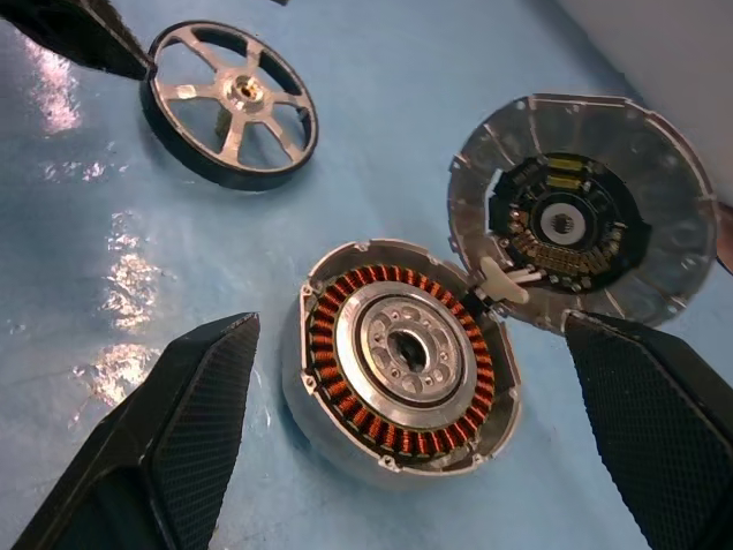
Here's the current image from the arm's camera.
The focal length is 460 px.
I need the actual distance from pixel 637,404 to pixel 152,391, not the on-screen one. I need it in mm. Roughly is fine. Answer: 80 mm
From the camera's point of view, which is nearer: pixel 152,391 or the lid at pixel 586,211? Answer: pixel 152,391
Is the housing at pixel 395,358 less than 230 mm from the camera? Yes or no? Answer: yes
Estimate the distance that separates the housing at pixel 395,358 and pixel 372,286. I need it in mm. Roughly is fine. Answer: 31 mm
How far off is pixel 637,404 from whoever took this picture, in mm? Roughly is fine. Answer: 78 mm
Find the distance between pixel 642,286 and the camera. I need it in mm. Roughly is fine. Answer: 157 mm
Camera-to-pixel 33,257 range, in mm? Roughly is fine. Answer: 166 mm
